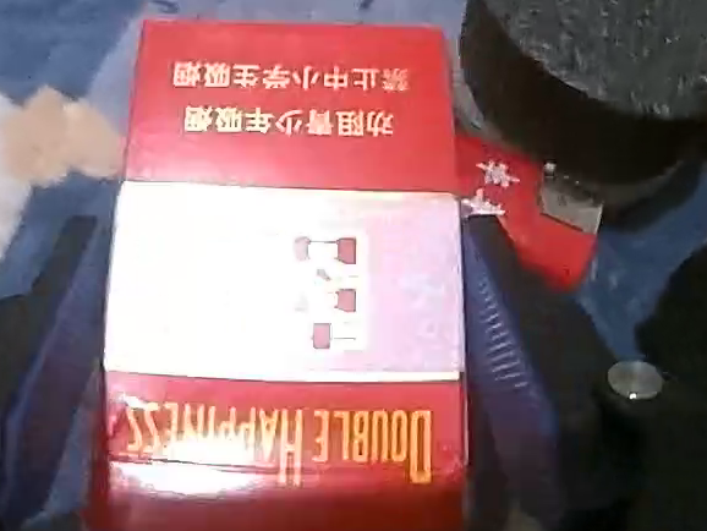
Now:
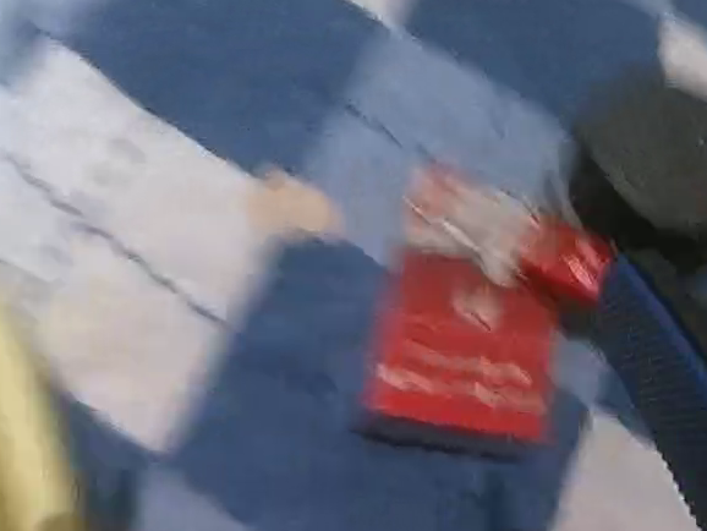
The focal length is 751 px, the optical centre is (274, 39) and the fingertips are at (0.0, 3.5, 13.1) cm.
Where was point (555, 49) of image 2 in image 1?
out of view
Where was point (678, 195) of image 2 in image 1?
[636, 60]
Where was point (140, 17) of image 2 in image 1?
out of view
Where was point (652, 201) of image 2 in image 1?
[597, 71]
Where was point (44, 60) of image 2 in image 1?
out of view
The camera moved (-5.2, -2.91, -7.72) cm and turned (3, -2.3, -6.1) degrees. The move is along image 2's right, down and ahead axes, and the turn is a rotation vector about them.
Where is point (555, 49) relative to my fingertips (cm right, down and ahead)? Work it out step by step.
In image 1: out of view, so can't triangulate
Depth by eye ~ 30.6 cm
Right of the camera ~ 12.1 cm
Down from the camera ~ 0.4 cm
Offset = (right, down, depth) - fingertips = (12.1, 0.4, 30.6) - (0.0, 3.5, 13.1) = (12.1, -3.1, 17.5) cm
Between the fingers? no
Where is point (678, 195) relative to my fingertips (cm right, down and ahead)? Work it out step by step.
In image 1: (636, 60)
Lens distortion: too large to triangulate
Depth by eye ~ 20.6 cm
Right of the camera ~ 12.6 cm
Down from the camera ~ 4.9 cm
Offset = (right, down, depth) - fingertips = (12.6, 4.9, 20.6) - (0.0, 3.5, 13.1) = (12.6, 1.4, 7.5) cm
Between the fingers? no
